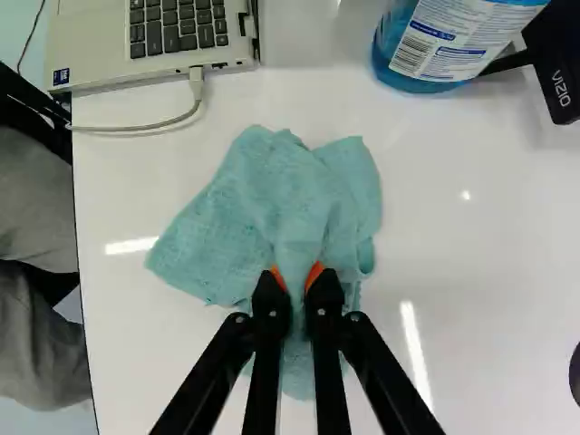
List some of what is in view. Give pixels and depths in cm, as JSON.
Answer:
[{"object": "towel", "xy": [262, 194], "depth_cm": 16.4}, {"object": "laptop", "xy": [171, 35], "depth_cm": 21.8}]

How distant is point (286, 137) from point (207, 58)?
0.14 meters

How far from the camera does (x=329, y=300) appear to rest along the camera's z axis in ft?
0.39

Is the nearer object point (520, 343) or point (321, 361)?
point (321, 361)

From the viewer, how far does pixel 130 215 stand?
208mm

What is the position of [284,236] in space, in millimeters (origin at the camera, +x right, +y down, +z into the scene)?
(-9, 7, 143)

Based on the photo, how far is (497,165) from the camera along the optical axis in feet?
0.72

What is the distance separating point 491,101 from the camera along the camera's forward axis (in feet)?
0.75

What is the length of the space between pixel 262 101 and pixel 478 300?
0.960 feet

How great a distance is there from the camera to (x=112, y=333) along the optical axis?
7.67 inches

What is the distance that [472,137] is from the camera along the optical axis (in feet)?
0.74

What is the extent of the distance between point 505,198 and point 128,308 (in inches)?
15.06

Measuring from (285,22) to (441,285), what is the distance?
0.32 metres

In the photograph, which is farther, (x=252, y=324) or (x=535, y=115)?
(x=535, y=115)

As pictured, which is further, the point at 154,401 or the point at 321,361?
the point at 154,401

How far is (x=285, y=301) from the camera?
0.12m

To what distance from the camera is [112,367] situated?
191 millimetres

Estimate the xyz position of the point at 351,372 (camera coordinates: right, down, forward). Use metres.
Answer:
(0.049, 0.134, 0.196)
